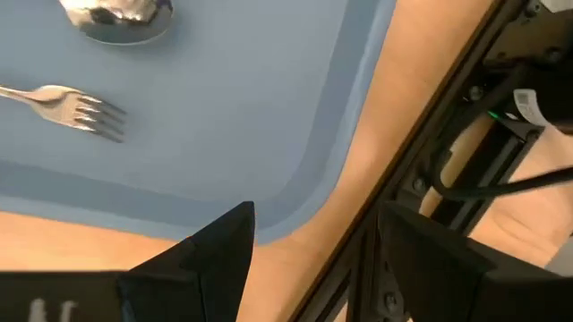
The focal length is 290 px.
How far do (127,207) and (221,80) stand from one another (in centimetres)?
9.7

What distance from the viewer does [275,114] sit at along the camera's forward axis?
17.3cm

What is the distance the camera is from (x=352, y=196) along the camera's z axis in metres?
0.21

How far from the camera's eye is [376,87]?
197 millimetres

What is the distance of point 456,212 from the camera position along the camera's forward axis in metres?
0.20

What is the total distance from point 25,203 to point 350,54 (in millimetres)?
213

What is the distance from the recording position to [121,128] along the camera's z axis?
16.5 cm

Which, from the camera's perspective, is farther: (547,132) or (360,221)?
(360,221)

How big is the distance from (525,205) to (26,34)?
13.64 inches

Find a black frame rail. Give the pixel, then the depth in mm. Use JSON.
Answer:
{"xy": [365, 221], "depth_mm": 198}

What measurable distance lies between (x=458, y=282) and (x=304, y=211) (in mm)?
120

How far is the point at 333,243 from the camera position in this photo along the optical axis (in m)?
0.21

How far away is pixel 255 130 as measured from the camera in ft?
0.57

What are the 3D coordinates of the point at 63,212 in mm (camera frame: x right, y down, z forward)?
(-137, 31, 174)

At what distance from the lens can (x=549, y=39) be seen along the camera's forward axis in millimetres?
148

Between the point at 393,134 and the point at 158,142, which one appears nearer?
the point at 158,142

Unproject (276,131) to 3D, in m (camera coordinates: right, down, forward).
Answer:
(-0.007, -0.018, 0.177)

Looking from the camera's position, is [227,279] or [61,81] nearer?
[227,279]
